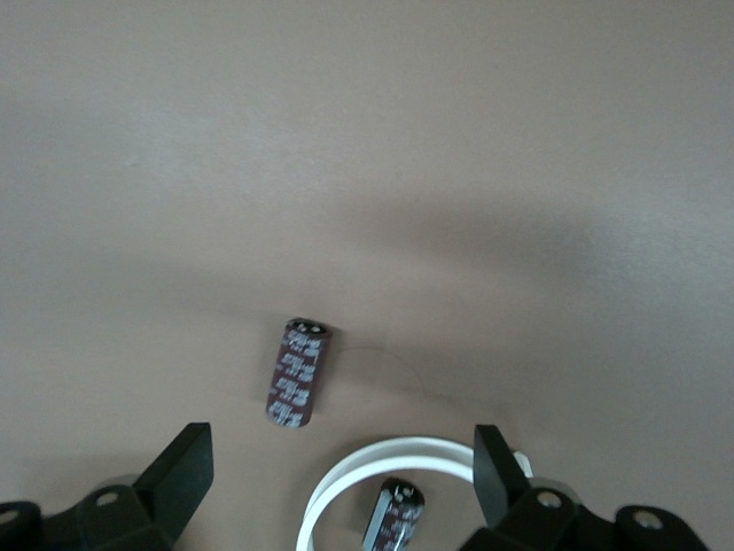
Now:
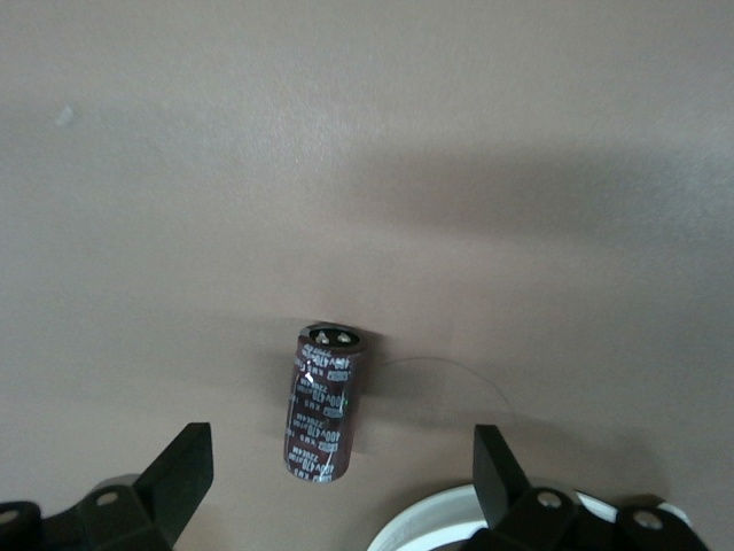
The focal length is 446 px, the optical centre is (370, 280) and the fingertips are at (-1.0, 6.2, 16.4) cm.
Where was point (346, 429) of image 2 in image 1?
[313, 390]
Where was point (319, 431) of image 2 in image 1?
[295, 389]
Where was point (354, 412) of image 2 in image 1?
[319, 379]
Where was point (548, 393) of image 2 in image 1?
[448, 376]
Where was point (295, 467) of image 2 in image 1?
[274, 416]
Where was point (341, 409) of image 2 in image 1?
[311, 375]
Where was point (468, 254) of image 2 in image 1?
[413, 275]
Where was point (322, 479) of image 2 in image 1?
[294, 424]
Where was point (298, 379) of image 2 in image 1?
[283, 353]
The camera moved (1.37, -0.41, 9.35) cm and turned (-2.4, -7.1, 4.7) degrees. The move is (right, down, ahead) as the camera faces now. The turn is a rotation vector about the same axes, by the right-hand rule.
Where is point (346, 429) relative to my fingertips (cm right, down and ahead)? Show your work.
Match in image 1: (313, 390)
Lens distortion: small
With the camera's turn undone = (313, 390) rotated by (2.4, 7.1, -4.7) degrees = (377, 372)
Parallax in y = 372 − 429 = -57 px
Pixels from centre = 372 − 280 = 92 px
Depth = (focal length × move down − pixels from centre × move ahead) / parallax = (446 × (-0.41) − 92 × 9.35) / (-57) = (-182.86 − 860.2) / (-57) = -1043.06 / (-57) = 18.3 cm
Right of the camera = (x − centre x) × depth / focal length = (346 − 370) × 18.3 / 446 = -1.0 cm
Down from the camera = (y − centre y) × depth / focal length = (429 − 280) × 18.3 / 446 = 6.1 cm
Offset = (right, down, depth) − fingertips = (-1.0, 6.1, 18.3) − (-1.0, 6.2, 16.4) = (0.0, -0.1, 1.9) cm
If I closed now, would that point be between the fingertips? no
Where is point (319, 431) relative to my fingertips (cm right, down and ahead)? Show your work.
Match in image 1: (295, 389)
Lens distortion: small
With the camera's turn undone = (295, 389) rotated by (2.4, 7.1, -4.7) degrees = (360, 372)
Parallax in y = 372 − 431 = -59 px
Pixels from centre = 372 − 280 = 92 px
Depth = (focal length × move down − pixels from centre × move ahead) / parallax = (446 × (-0.41) − 92 × 9.35) / (-59) = (-182.86 − 860.2) / (-59) = -1043.06 / (-59) = 17.7 cm
Right of the camera = (x − centre x) × depth / focal length = (319 − 370) × 17.7 / 446 = -2.0 cm
Down from the camera = (y − centre y) × depth / focal length = (431 − 280) × 17.7 / 446 = 6.0 cm
Offset = (right, down, depth) − fingertips = (-2.0, 6.0, 17.7) − (-1.0, 6.2, 16.4) = (-1.0, -0.2, 1.3) cm
If I closed now, would that point be between the fingertips? maybe
